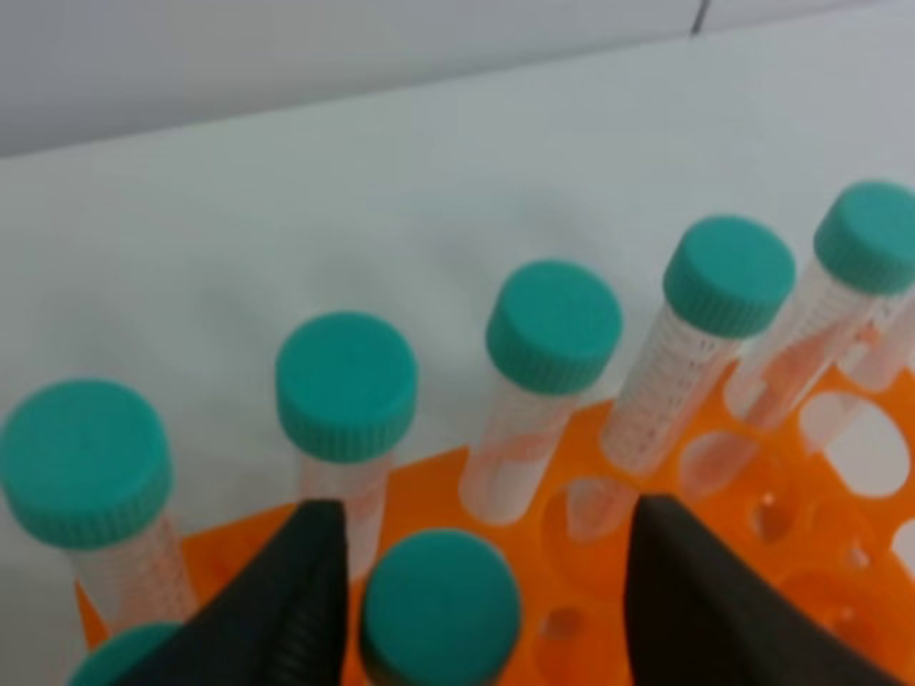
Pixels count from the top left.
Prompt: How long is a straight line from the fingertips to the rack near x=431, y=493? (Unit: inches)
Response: 2.3 inches

